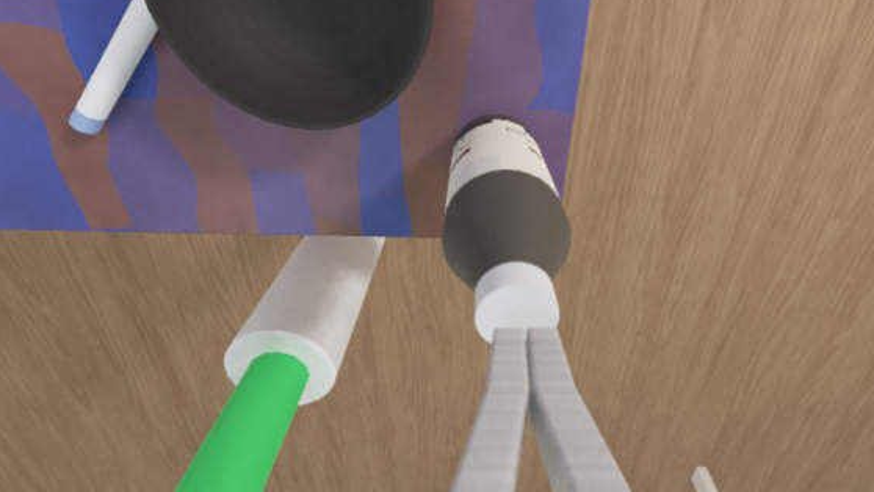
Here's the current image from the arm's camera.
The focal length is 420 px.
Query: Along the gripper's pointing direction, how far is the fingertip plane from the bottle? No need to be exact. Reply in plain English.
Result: 2 inches ahead.
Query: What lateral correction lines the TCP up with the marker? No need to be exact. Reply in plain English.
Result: 9 inches to the left, roughly.
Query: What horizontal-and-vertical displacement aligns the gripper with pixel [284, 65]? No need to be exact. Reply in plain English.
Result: I'd say 5 inches to the left and 2 inches up.
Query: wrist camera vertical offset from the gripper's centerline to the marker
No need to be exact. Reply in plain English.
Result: About 2 inches up.
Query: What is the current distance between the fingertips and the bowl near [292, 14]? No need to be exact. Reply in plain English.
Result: roughly 9 inches
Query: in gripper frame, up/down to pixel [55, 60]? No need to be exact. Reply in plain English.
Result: I'd say 2 inches up.
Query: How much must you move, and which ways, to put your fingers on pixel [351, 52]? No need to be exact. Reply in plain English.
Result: The move is 4 inches to the left, 2 inches up and 7 inches forward.
